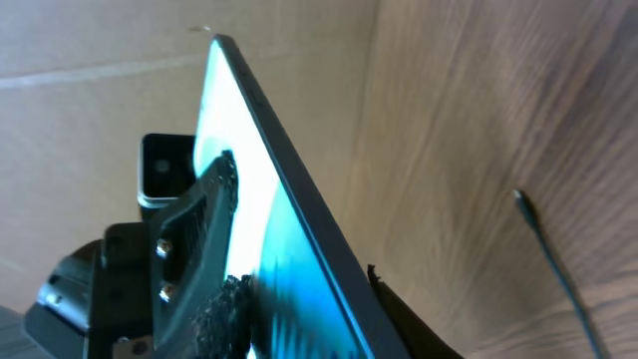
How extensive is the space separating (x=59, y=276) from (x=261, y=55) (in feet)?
1.077

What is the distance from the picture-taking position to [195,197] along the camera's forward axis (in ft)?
0.438

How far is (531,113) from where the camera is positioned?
0.247 metres

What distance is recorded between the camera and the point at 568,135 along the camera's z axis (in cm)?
22.4

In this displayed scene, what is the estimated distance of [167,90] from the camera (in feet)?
1.383

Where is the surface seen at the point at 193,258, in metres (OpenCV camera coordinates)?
(-0.048, 0.031, 0.125)

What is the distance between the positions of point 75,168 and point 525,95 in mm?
564

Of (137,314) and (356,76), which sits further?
(356,76)

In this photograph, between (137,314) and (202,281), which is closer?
(202,281)

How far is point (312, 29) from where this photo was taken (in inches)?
16.56

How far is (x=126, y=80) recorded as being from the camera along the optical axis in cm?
39.6

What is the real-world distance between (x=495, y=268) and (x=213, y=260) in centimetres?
30.9

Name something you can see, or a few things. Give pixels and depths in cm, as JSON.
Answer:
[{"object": "phone", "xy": [279, 229], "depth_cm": 8.2}]

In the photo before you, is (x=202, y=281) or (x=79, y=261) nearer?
(x=202, y=281)

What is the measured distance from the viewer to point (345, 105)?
535 millimetres

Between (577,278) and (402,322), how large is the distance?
0.259 m

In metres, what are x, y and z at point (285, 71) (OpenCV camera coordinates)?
(-0.043, -0.150, 0.454)

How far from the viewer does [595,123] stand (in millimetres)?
207
